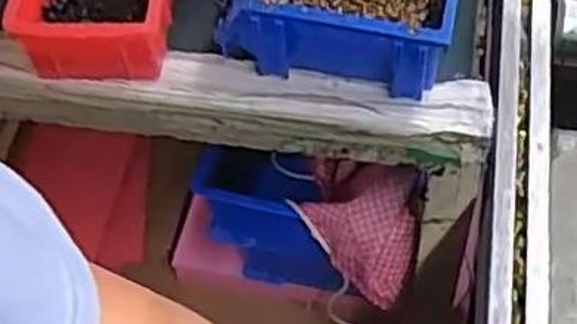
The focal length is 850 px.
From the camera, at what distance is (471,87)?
0.603m

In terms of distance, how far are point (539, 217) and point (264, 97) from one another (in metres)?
0.210

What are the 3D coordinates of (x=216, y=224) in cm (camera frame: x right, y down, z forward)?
(-6.7, 6.0, 82.9)

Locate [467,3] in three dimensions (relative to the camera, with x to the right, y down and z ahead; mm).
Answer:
(136, -121, 644)

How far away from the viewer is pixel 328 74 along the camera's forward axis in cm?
62.2

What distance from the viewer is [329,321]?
88.9 centimetres

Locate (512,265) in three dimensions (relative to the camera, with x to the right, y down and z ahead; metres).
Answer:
(0.151, 0.070, 0.560)

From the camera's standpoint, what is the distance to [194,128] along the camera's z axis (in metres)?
0.627

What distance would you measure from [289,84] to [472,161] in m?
0.141

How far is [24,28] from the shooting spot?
58.6 cm

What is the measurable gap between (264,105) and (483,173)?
0.528ft

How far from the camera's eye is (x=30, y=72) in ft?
2.082

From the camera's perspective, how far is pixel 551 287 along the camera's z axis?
0.536 metres

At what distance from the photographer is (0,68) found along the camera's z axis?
62.8 centimetres

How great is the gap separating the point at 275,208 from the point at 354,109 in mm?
191

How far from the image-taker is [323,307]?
0.896 meters

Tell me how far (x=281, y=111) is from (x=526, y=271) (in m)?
0.201

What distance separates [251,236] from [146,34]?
0.946 ft
